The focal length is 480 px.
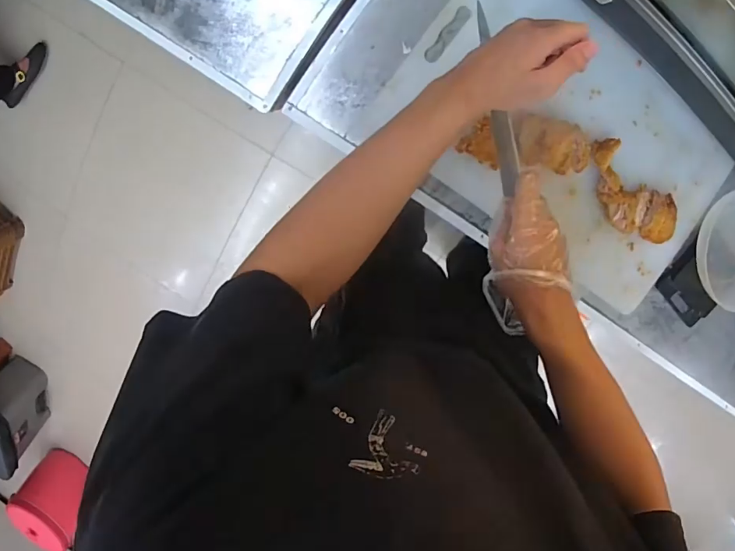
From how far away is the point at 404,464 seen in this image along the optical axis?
11.78 inches

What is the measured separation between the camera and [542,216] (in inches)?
17.25

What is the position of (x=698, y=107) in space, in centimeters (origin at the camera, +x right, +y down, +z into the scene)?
(41.2, -20.5, 47.1)

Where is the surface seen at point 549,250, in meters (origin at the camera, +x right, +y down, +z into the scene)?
(0.171, -0.022, 0.432)

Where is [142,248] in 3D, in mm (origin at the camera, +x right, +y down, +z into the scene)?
(-709, -68, 1399)

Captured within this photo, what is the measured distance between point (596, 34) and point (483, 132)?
18.8 centimetres

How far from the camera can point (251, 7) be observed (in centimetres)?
48.2

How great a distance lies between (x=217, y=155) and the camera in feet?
4.471

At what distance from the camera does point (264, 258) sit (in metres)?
0.376

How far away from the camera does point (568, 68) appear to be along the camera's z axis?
14.16 inches

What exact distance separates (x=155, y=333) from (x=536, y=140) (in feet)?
1.442

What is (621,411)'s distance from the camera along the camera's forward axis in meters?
0.381

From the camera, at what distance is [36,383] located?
1.764 metres

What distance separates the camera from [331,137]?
0.549 meters
